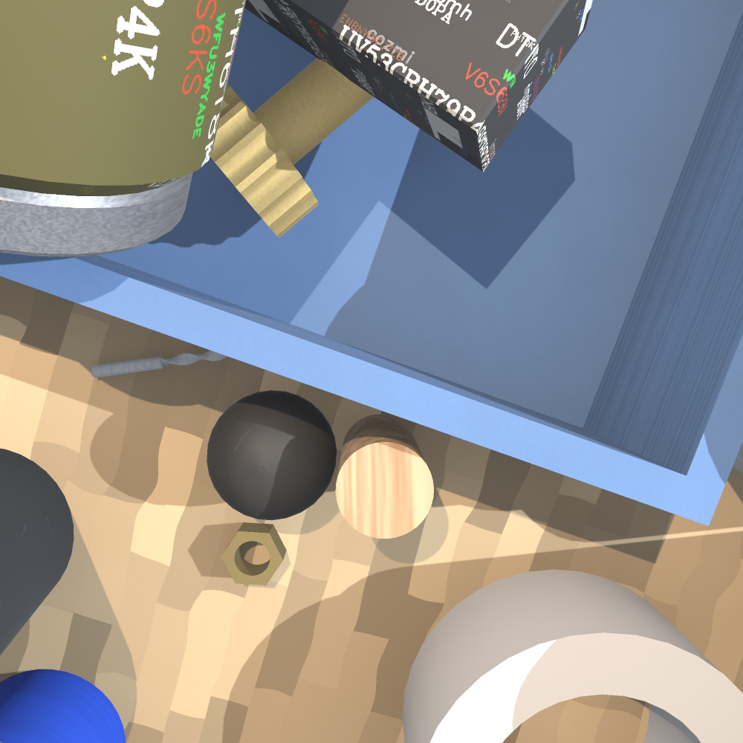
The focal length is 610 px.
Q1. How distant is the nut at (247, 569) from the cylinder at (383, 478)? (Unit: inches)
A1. 3.3 inches.

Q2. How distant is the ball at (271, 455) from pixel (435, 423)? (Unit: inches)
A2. 2.3 inches.

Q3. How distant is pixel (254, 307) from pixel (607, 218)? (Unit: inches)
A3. 5.1 inches.

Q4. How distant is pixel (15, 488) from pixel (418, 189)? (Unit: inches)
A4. 6.6 inches.

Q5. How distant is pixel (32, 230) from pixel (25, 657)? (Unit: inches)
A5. 7.3 inches.

